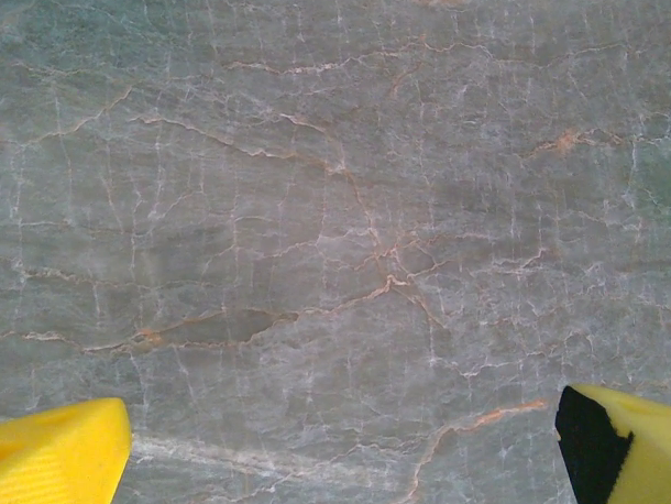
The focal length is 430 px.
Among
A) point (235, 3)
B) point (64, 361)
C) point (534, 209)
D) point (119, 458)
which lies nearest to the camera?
point (119, 458)

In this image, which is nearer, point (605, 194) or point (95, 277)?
point (95, 277)

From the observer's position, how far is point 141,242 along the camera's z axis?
0.197 m

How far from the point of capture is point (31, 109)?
182 mm

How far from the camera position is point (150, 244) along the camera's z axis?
0.198 metres

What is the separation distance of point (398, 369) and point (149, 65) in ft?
0.647

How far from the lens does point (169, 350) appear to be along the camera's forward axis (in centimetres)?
20.1

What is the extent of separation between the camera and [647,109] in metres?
0.300

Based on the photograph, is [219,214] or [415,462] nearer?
[219,214]

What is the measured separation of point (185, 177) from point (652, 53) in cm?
32.7

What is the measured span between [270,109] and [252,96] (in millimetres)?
10

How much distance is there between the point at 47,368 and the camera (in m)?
0.185

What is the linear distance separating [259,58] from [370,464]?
0.219 meters

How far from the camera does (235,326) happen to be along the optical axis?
21.1cm

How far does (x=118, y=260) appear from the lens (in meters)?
0.194

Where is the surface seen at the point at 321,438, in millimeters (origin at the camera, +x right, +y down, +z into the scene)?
(-7, 97, 225)

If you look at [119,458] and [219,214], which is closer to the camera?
[119,458]

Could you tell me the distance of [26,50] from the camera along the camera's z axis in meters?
0.181

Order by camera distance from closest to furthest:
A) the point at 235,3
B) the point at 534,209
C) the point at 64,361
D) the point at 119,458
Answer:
the point at 119,458, the point at 64,361, the point at 235,3, the point at 534,209

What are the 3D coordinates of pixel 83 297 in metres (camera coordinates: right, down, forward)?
(-0.111, 0.020, 0.189)

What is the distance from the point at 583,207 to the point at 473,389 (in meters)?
0.139

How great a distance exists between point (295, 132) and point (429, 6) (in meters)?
0.111

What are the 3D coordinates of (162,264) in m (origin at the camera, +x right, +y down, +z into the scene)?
(-0.080, 0.006, 0.199)
